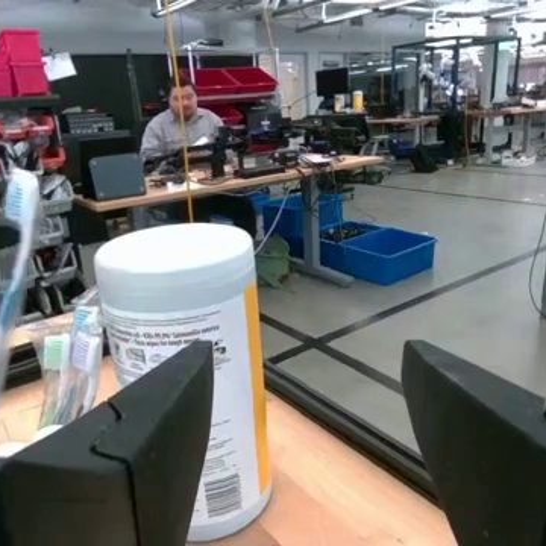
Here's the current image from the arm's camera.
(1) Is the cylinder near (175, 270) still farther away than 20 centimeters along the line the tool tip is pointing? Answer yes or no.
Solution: No.
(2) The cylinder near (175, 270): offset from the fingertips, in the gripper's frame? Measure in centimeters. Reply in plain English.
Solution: Using the gripper's own axes, the move from the fingertips to the cylinder near (175, 270) is 6.0 centimeters left, 4.1 centimeters down and 17.1 centimeters forward.
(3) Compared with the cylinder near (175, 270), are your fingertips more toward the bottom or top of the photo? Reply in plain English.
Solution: The fingertips are closer to the bottom edge than the cylinder near (175, 270).
